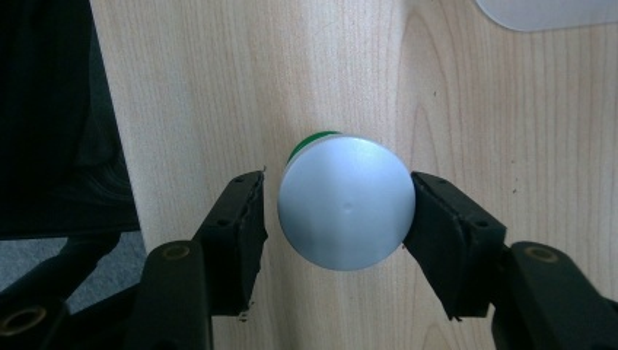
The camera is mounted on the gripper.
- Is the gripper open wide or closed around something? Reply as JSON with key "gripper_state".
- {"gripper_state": "closed around something"}
- Is the point at <401, 296> nearer the camera than the point at <83, 225> is? Reply YES or NO.
- YES.
- How much more remote from the camera is the point at <69, 117> than the point at <586, 24>? A rough figure will do. Tell me briefly.
- by 7 centimetres
- How far is the upright silver-capped bottle at <346, 212> from me, looking through this camera? A rough figure will do. Tell me briefly.
- Depth: 8 centimetres.
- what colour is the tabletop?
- Light wood, pale beige
- What's the 3D distance the point at <83, 225> to the upright silver-capped bottle at <346, 212>? A rough figure will do. Answer in a sentence.
- The distance is about 31 centimetres.
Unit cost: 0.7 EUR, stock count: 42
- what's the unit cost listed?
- The unit cost is 0.7 EUR.
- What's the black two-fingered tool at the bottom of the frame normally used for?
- It's normally used to grip and pick up objects.
